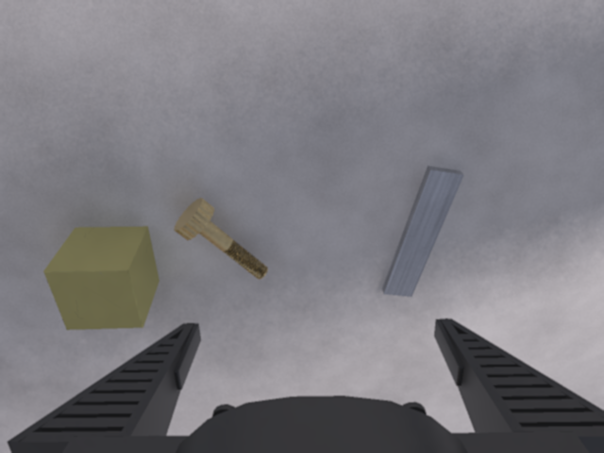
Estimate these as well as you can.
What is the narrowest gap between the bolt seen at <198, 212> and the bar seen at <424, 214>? 2.6 inches.
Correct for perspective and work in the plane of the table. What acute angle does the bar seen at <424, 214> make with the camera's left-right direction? 79°.
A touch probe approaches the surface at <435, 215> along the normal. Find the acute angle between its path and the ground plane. 90°.
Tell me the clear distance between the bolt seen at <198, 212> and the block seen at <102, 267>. 0.6 inches.
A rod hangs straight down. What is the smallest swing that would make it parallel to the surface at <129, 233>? 0°.
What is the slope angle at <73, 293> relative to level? 0°.
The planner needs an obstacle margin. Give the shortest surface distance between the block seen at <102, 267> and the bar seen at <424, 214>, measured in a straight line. 4.7 inches.
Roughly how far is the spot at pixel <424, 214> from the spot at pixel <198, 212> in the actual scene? 4.2 inches.
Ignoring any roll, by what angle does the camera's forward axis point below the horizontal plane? 57°.
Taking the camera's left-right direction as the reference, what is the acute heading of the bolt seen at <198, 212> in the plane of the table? 48°.
